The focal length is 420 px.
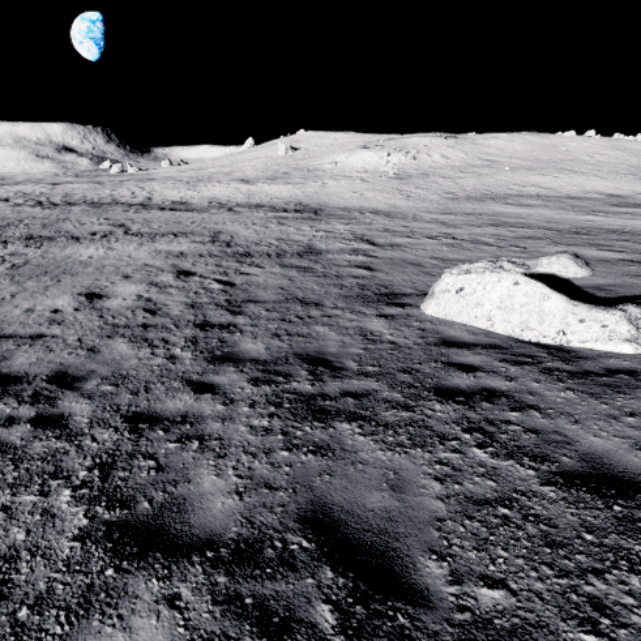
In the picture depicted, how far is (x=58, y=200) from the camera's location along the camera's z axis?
42.7 metres

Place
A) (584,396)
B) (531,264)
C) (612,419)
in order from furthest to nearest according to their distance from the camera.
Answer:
(531,264) → (584,396) → (612,419)

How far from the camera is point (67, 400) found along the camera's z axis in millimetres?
6307

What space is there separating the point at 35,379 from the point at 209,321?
11.5 feet

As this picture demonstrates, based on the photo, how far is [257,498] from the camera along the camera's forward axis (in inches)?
158

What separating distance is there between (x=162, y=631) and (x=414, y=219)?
26.5 m

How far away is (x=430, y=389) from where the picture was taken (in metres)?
6.01

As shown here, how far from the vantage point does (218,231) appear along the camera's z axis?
23.2 m

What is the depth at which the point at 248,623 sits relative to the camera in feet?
9.42

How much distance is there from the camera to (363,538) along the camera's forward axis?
11.4ft

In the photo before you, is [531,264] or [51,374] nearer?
[51,374]

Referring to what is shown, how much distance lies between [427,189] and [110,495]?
4254cm

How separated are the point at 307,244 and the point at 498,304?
39.7 ft

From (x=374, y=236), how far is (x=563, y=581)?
62.8ft

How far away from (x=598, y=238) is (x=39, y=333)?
23.0m

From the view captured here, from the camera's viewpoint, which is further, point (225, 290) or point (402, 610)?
point (225, 290)

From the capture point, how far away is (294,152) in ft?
248

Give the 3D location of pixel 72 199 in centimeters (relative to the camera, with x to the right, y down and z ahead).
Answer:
(-2544, -1270, 4377)

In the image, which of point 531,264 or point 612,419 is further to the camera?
point 531,264

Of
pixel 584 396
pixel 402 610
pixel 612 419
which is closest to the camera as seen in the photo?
pixel 402 610

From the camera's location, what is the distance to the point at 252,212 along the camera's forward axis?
104 feet

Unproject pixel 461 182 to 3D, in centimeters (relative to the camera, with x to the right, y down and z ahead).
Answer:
(1567, -1542, 4441)

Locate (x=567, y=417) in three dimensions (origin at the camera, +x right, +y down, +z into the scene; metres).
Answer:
(3.03, 1.16, 5.04)
